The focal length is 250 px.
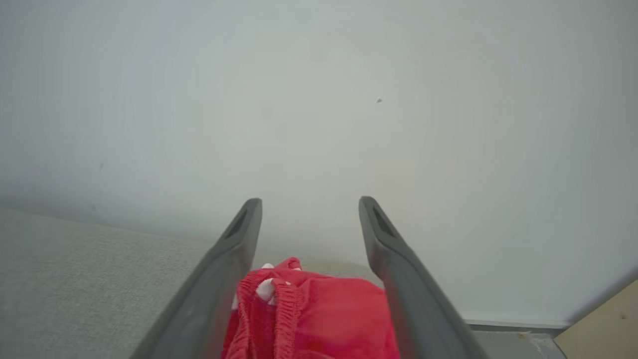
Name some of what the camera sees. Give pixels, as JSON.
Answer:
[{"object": "tan wooden board", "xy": [598, 323]}, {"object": "thin pale skirting strip", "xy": [514, 322]}, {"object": "grey floor strip", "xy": [518, 343]}]

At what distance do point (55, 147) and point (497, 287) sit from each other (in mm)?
907

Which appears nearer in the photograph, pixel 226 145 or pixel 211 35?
pixel 211 35

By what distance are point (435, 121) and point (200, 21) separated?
1.131 ft

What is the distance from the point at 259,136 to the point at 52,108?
29.1 centimetres

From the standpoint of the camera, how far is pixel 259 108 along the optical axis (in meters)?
0.344

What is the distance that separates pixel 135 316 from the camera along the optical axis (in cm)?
20.9

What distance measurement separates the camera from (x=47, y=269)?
8.60 inches

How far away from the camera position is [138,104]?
329 mm

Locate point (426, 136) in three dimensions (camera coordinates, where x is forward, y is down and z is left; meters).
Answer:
(0.382, -0.098, -0.168)

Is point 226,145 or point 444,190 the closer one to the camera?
point 226,145

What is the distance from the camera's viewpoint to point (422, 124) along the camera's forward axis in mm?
372

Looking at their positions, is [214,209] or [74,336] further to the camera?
[214,209]

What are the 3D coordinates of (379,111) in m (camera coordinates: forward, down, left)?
(0.358, -0.129, -0.087)

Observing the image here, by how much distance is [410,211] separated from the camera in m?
0.451

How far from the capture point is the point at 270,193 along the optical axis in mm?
413

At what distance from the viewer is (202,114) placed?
0.343 metres

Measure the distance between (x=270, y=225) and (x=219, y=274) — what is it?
380mm
